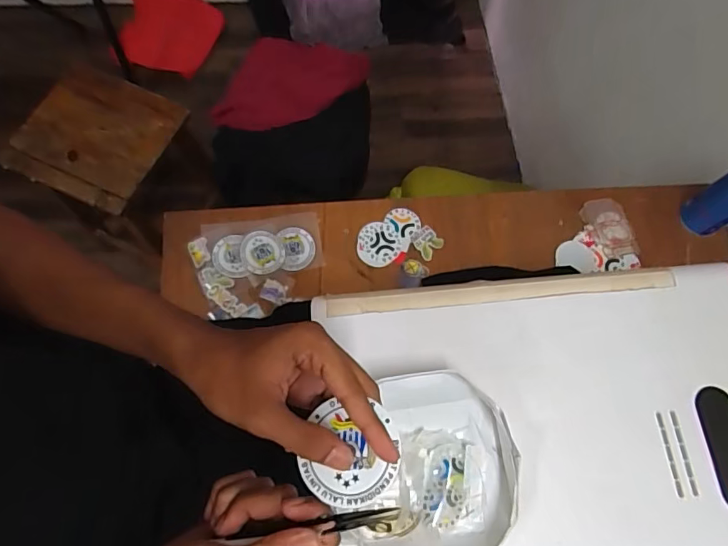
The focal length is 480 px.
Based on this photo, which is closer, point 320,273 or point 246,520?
point 246,520

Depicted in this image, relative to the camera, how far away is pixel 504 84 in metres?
1.89

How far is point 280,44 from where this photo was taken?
1.16 m

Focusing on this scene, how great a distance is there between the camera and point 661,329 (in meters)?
0.54

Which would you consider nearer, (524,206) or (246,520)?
(246,520)

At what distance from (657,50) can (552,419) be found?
5.500 feet

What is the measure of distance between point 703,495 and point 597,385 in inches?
5.56

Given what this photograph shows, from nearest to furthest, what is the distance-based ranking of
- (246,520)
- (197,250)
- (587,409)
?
(246,520), (587,409), (197,250)

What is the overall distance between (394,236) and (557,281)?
0.27m

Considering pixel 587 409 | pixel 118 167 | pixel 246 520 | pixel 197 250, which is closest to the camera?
pixel 246 520

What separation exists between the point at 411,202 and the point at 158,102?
2.428ft

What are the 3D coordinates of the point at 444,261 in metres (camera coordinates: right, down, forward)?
(0.124, -0.018, 0.741)

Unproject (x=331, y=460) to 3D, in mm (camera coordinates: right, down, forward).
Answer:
(-20, 116, 297)

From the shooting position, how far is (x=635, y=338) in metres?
0.54

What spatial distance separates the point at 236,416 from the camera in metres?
0.29

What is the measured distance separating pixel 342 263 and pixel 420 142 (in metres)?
1.25

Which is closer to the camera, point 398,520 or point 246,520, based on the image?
point 246,520

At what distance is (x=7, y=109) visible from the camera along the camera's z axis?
189.9cm

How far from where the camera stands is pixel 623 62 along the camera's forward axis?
170.1 cm

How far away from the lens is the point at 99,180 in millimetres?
1071

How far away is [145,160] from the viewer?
1.08 m

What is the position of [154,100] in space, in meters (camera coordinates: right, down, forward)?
(-0.503, -0.414, 1.153)

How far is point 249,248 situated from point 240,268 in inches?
1.33
